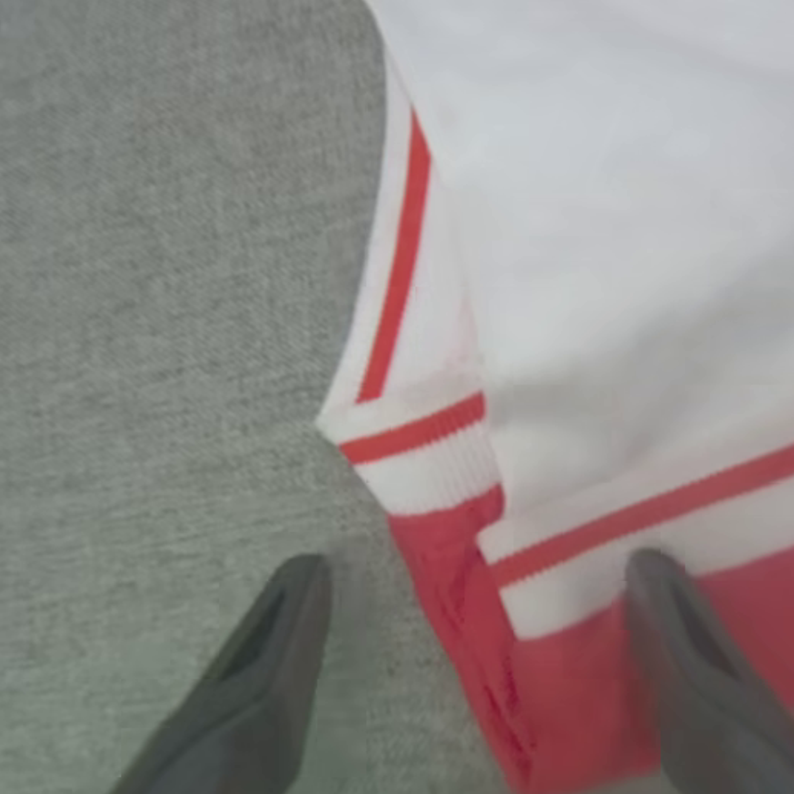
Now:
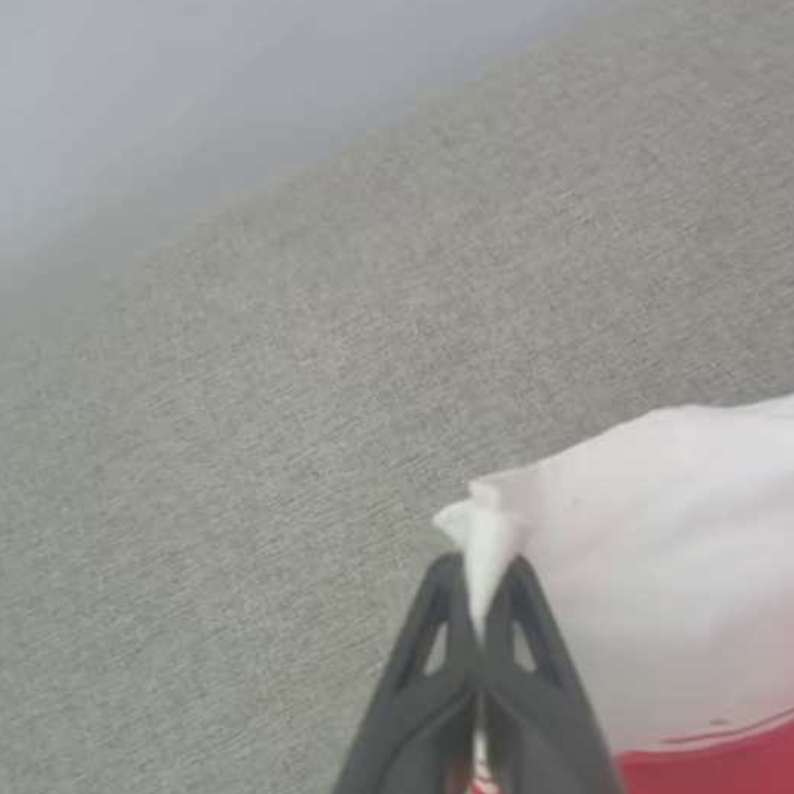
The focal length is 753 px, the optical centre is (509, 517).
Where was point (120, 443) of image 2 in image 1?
out of view
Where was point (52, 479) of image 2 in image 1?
out of view
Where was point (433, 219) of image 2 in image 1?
out of view
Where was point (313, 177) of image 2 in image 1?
out of view
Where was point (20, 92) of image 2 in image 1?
out of view
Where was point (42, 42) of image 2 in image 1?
out of view
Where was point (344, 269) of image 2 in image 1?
out of view
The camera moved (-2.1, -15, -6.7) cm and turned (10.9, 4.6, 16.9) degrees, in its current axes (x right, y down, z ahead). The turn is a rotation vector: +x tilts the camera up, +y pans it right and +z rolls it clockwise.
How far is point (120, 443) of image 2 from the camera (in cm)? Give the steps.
Same point in image 1: out of view, so can't triangulate
Estimated depth ~ 26.8 cm
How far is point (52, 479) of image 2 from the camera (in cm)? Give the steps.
Same point in image 1: out of view, so can't triangulate
Estimated depth ~ 26.8 cm
